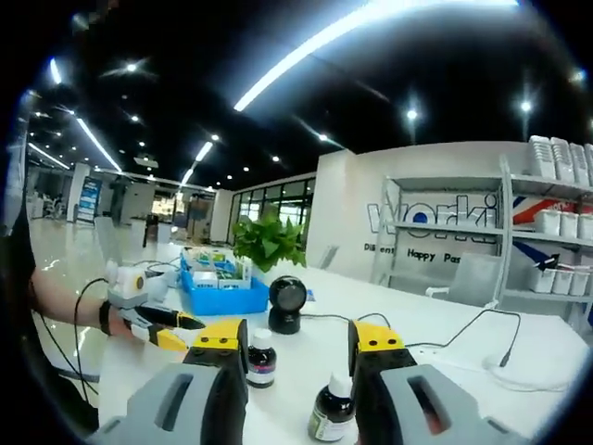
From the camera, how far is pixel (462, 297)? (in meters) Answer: 1.134 meters
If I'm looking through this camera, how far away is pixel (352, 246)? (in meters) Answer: 3.148 meters
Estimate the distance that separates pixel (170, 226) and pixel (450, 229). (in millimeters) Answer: 5520 millimeters
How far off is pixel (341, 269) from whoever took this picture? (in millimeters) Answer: 3234 millimeters
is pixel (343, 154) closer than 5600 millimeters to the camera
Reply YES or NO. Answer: YES
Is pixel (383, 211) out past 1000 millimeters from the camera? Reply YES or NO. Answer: YES
